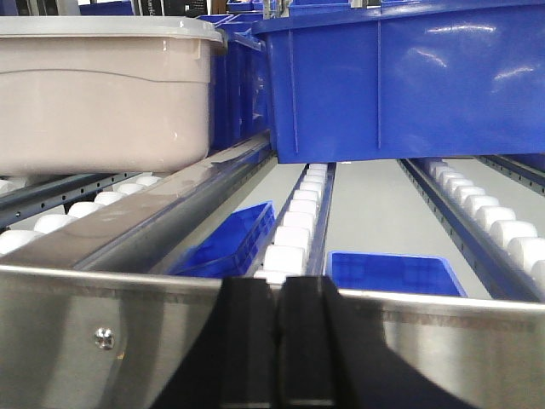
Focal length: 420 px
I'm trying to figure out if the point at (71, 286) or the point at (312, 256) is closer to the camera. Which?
point at (71, 286)

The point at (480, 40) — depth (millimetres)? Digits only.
464

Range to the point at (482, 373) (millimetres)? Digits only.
135

